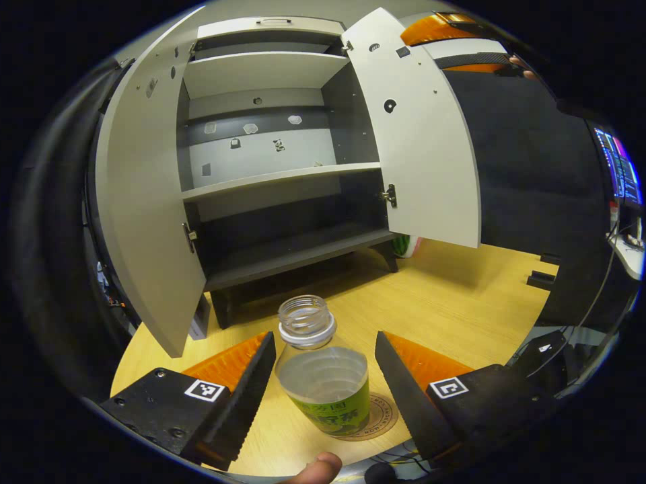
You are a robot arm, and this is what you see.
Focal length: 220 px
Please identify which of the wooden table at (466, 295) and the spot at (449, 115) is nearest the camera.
the spot at (449, 115)
